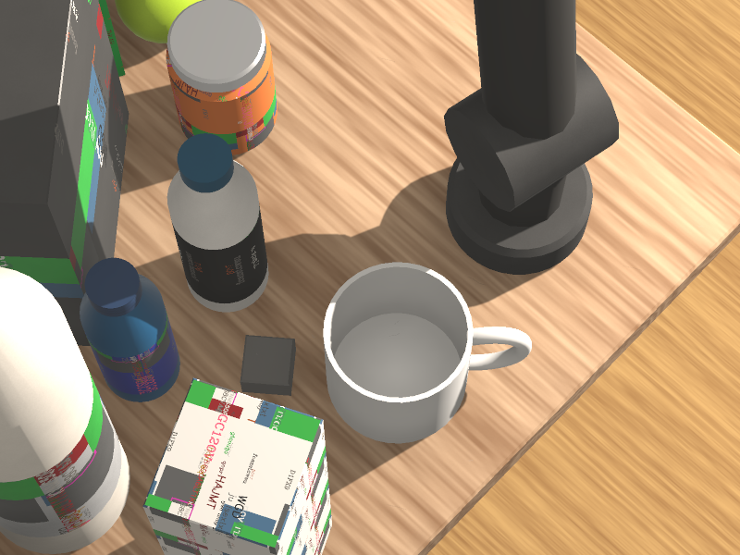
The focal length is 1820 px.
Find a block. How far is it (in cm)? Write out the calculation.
Pixel: (268, 364)
Edge pixels: (242, 363), (293, 367)
Size in the image = √((293 − 242)² + (367 − 363)²) = 51 px
Actual size ≈ 3.1 cm
Depth = focal length × actual size ÷ size in the image = 1820 × 3.1 ÷ 51 = 110.6 cm
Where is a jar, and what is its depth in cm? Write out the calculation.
Pixel: (222, 73)
Edge pixels: (170, 82), (273, 71)
Size in the image = √((273 − 170)² + (82 − 71)²) = 104 px
Actual size ≈ 6.3 cm
Depth = focal length × actual size ÷ size in the image = 1820 × 6.3 ÷ 104 = 110.2 cm
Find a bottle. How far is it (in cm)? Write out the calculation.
Pixel: (217, 225)
Edge pixels: (174, 231), (260, 213)
Size in the image = √((260 − 174)² + (231 − 213)²) = 88 px
Actual size ≈ 5.0 cm
Depth = focal length × actual size ÷ size in the image = 1820 × 5.0 ÷ 88 = 103.4 cm
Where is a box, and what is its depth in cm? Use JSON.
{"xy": [240, 478], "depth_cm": 88.3}
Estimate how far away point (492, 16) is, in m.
0.935
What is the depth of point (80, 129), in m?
1.018
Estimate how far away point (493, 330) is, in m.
1.057
